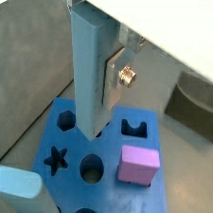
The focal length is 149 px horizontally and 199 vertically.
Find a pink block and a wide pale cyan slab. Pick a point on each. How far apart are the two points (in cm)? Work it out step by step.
Pink block: pixel (139, 165), depth ≈ 20.9 cm
Wide pale cyan slab: pixel (23, 190), depth ≈ 14.4 cm
Difference in the image plane ≈ 13.6 cm
Depth difference = 20.9 - 14.4 = 6.5 cm
Straight-line distance = √(difference in the image plane² + depth difference²) = √(13.6² + 6.5²) = 15.1 cm
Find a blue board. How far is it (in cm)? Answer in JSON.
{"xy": [70, 190], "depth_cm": 24.2}
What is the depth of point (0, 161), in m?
0.33
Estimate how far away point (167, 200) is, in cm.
27.7
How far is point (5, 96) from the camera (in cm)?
33.3
